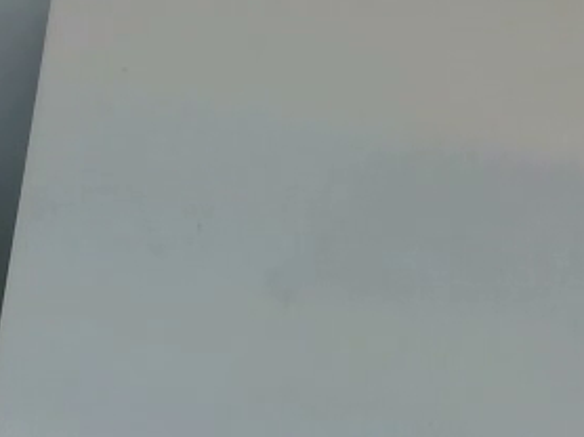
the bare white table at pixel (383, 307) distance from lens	15.8 inches
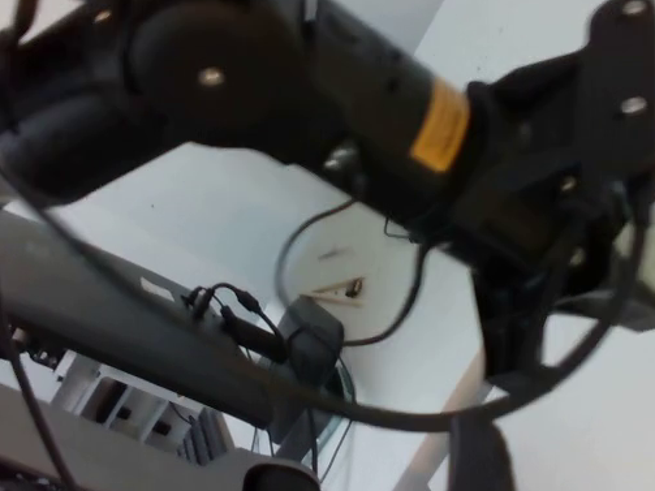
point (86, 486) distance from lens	17.6 inches
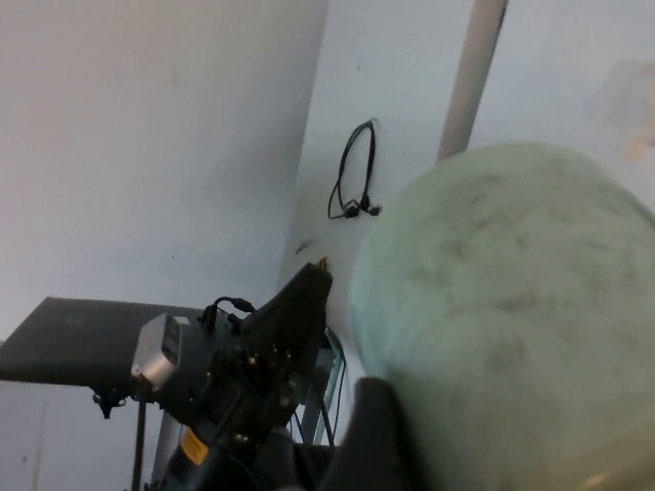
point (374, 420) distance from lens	3.8 inches
